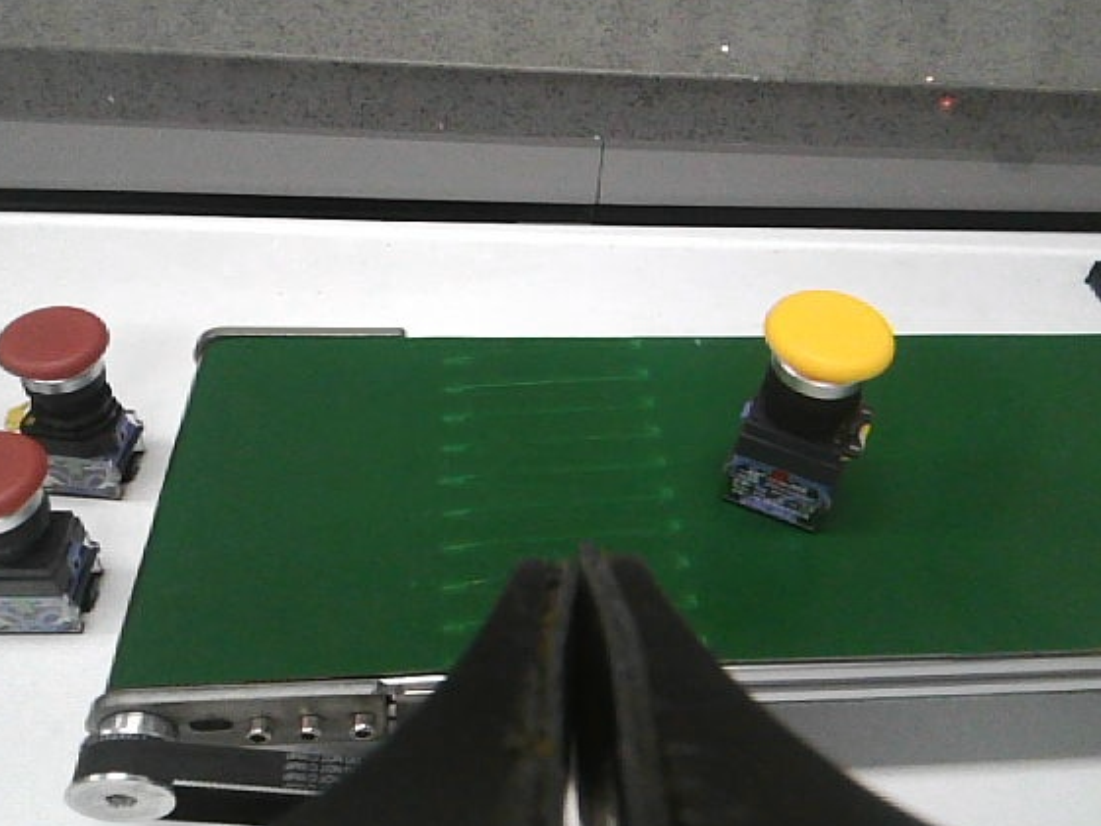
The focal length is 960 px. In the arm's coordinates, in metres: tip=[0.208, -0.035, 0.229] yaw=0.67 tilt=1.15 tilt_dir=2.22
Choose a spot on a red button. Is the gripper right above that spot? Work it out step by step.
Red button: pixel (52, 344)
Where the gripper would land: below the picture
Error right in the picture ~ -0.179 m
Error up in the picture ~ 0.208 m
Picture right, in the arm's axes = (cos(yaw), sin(yaw)) = (cos(0.67), sin(0.67)) = (0.784, 0.621)
Picture up, in the arm's axes = (-sin(yaw), cos(yaw)) = (-0.621, 0.784)
Move = error right * picture right + error up * picture up = -0.179 * (0.784, 0.621) + 0.208 * (-0.621, 0.784) = (-0.270, 0.052) m
Target = tip + move = (0.208, -0.035) + (-0.270, 0.052) = (-0.062, 0.017) m
Distance to move = sqrt((-0.270)**2 + 0.052**2) = 0.275 m
Lined up (within 0.02 m)? 0.275 >= 0.02, so no
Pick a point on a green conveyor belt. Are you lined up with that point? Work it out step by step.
Green conveyor belt: pixel (362, 487)
Where the gripper would land: below the picture
Error right in the picture ~ -0.059 m
Error up in the picture ~ 0.155 m
Picture right, in the arm's axes = (cos(yaw), sin(yaw)) = (cos(0.67), sin(0.67)) = (0.784, 0.621)
Picture up, in the arm's axes = (-sin(yaw), cos(yaw)) = (-0.621, 0.784)
Move = error right * picture right + error up * picture up = -0.059 * (0.784, 0.621) + 0.155 * (-0.621, 0.784) = (-0.143, 0.085) m
Target = tip + move = (0.208, -0.035) + (-0.143, 0.085) = (0.065, 0.050) m
Distance to move = sqrt((-0.143)**2 + 0.085**2) = 0.166 m
Lined up (within 0.02 m)? 0.166 >= 0.02, so no
